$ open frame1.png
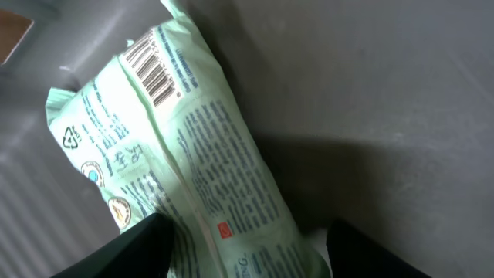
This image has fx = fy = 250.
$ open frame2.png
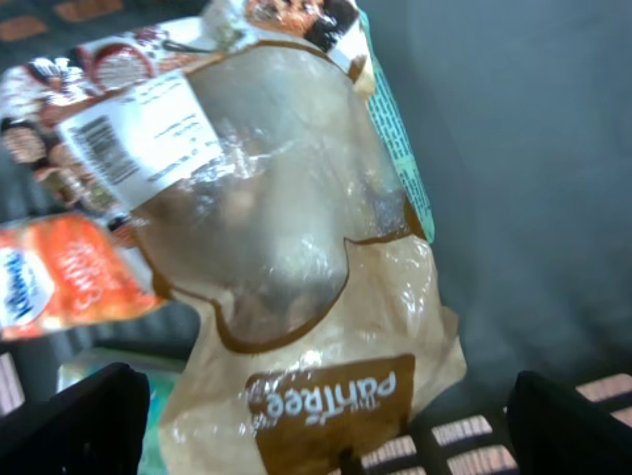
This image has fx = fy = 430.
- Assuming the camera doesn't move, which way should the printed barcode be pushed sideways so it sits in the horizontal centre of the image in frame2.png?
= right
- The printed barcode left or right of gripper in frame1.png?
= left
